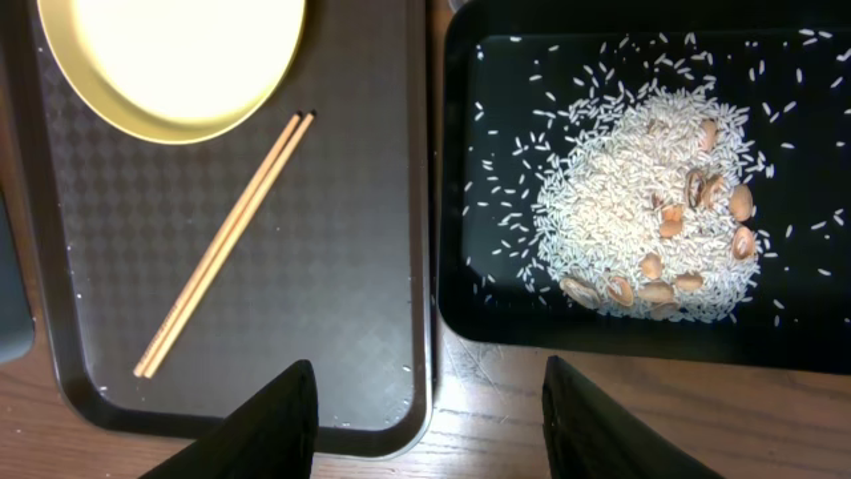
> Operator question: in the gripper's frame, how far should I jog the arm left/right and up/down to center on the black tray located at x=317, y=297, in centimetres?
7.4 left; 9.2 down
